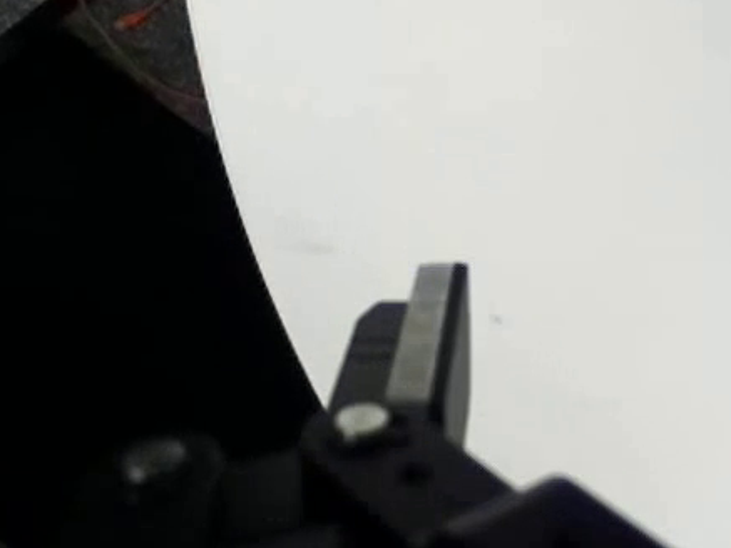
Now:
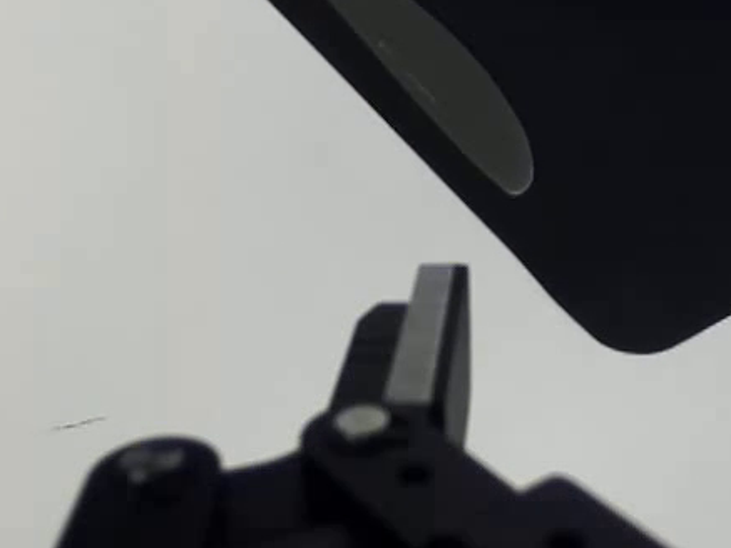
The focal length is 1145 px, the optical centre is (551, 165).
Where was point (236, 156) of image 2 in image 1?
out of view
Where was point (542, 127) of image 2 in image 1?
out of view
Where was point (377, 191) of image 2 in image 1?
out of view
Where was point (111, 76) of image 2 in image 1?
out of view
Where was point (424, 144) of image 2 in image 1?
out of view
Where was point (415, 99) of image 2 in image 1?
out of view
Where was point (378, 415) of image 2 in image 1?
on the gripper
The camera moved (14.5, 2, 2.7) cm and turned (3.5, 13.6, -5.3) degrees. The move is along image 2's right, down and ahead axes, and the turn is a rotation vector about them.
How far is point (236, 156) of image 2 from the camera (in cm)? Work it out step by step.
In image 1: out of view, so can't triangulate
Estimated depth ≈ 32.2 cm
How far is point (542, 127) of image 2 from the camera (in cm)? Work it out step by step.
In image 1: out of view, so can't triangulate
Estimated depth ≈ 30.9 cm
